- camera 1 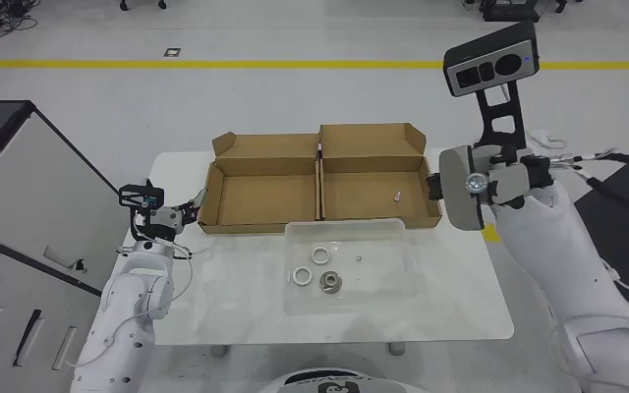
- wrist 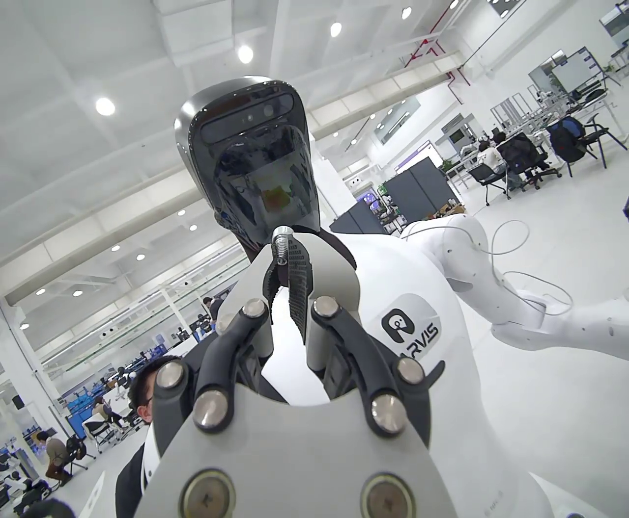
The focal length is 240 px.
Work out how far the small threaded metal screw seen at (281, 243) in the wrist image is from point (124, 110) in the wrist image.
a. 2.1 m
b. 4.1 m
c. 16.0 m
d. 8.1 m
b.

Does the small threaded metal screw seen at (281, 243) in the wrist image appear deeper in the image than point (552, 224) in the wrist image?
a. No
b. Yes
a.

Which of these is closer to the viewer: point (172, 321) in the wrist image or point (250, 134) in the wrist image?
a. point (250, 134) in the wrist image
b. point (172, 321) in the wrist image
a.

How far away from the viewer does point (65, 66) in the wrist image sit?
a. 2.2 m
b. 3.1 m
a.

